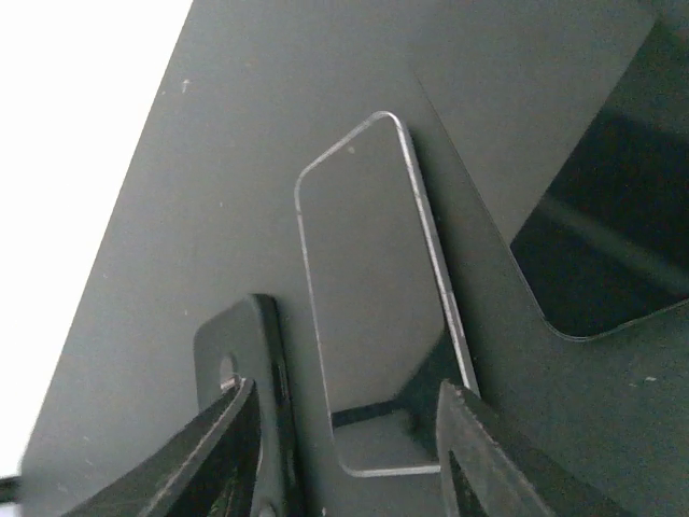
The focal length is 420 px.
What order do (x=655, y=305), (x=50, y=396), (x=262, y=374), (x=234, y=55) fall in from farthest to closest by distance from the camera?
(x=50, y=396) > (x=234, y=55) > (x=262, y=374) > (x=655, y=305)

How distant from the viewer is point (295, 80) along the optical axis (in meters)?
0.26

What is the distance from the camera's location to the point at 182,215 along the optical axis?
35.2 centimetres

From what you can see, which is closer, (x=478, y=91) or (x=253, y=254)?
(x=478, y=91)

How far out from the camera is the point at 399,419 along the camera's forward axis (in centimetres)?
16.9

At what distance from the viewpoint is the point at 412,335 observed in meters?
0.17

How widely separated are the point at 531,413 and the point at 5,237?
1.777 ft

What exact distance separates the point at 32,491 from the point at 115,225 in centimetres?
38.6

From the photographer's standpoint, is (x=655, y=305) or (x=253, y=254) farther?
(x=253, y=254)

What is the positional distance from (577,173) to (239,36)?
0.29 m

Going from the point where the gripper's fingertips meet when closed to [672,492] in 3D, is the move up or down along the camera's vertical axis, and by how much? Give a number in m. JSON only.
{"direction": "down", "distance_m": 0.027}

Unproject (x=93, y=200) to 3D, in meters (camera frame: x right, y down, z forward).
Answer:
(-0.290, -0.070, 0.481)

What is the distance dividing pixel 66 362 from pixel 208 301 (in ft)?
1.21

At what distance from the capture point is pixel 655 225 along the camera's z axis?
117mm

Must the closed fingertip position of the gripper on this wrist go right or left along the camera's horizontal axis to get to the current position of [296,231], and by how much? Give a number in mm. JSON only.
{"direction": "left", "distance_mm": 28}

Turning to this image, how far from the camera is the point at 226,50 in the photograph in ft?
1.13

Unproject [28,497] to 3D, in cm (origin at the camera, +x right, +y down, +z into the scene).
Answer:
(-42.8, 31.7, 56.4)

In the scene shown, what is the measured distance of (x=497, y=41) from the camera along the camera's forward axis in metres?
0.16

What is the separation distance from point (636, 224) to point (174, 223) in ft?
1.09

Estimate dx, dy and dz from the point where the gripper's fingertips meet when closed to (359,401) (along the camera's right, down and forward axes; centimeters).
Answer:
(0.5, 2.8, 8.9)

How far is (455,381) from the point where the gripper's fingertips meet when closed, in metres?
0.07

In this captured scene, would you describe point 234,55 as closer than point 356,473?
No

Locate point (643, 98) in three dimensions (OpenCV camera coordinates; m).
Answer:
(0.088, -0.048, 0.123)

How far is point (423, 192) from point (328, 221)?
2.23 inches

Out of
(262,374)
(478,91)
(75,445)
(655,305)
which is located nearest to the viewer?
(655,305)

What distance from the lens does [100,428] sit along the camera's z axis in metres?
0.41

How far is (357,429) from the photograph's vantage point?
18.3 cm
